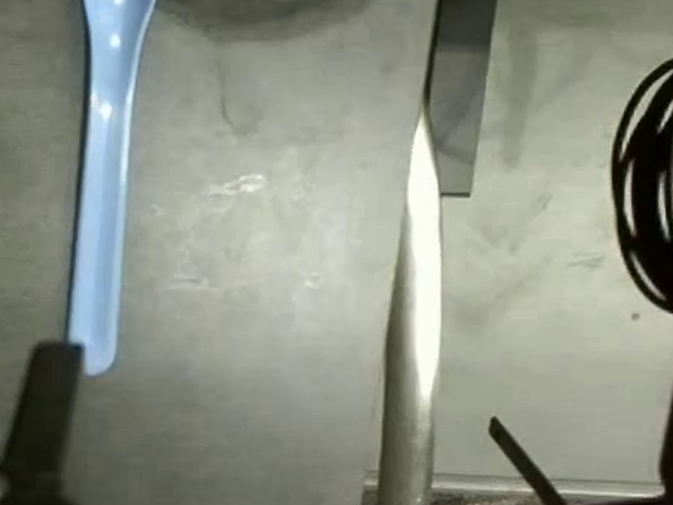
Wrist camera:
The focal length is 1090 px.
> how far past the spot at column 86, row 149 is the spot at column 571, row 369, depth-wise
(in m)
about 1.13 m
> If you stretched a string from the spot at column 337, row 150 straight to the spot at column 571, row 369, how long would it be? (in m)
about 1.17 m
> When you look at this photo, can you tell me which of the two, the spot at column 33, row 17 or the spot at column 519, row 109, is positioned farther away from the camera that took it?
the spot at column 519, row 109
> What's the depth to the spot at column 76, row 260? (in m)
about 0.37 m
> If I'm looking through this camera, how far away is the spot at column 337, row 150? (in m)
about 0.38 m
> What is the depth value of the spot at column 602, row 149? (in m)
about 1.42 m
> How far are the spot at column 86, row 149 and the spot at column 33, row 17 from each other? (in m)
about 0.05 m
